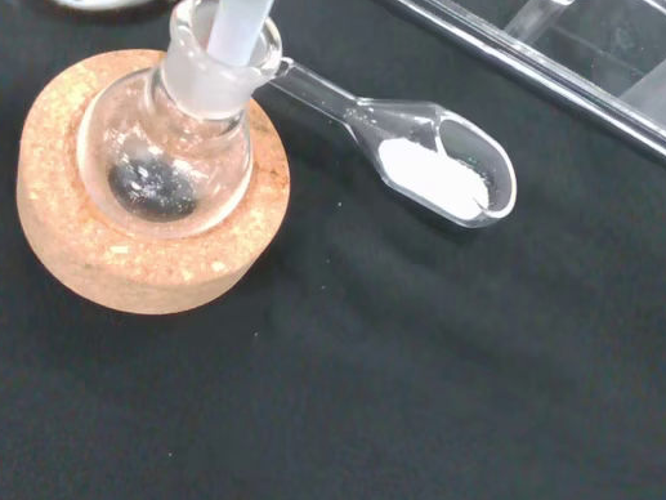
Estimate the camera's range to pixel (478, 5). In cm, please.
35.9 centimeters
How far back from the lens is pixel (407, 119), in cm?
28.8 centimeters
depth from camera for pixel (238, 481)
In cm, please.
23.7 centimeters
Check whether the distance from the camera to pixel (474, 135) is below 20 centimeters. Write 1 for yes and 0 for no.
0
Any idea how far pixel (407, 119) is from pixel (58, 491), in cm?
16.9 centimeters
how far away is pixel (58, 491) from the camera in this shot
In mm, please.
217 millimeters
